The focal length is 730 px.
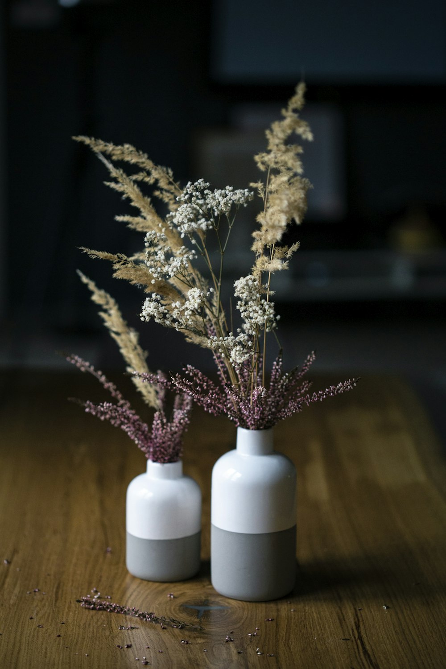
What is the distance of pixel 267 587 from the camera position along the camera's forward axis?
37.8 inches

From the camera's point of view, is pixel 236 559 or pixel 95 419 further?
pixel 95 419

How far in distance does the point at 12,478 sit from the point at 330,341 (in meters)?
4.08

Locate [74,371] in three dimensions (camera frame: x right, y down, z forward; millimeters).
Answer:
(-435, 108, 2143)

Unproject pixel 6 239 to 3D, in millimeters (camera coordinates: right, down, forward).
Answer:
(-1721, -759, 5816)

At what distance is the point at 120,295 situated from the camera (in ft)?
19.4

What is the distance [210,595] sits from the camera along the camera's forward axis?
980 millimetres

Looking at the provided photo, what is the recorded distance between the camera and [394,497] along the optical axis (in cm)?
134

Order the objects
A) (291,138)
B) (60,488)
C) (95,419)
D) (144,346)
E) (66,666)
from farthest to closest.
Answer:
(291,138) → (144,346) → (95,419) → (60,488) → (66,666)

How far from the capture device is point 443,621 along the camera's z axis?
92 cm

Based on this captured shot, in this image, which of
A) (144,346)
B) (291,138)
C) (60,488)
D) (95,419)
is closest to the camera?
(60,488)

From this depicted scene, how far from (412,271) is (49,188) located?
2.88 m

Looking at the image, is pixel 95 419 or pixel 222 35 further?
pixel 222 35

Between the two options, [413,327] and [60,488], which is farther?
[413,327]

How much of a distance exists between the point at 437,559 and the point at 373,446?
0.51 meters

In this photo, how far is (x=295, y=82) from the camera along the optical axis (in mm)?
5734

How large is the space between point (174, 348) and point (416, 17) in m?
4.51

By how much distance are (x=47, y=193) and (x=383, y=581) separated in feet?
17.2

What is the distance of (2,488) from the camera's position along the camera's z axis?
1351mm

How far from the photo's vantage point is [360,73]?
573 cm

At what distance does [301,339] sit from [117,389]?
3.56 metres

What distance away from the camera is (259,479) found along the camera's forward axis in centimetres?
93

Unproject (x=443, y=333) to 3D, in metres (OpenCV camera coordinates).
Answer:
(1.66, -0.01, 5.51)
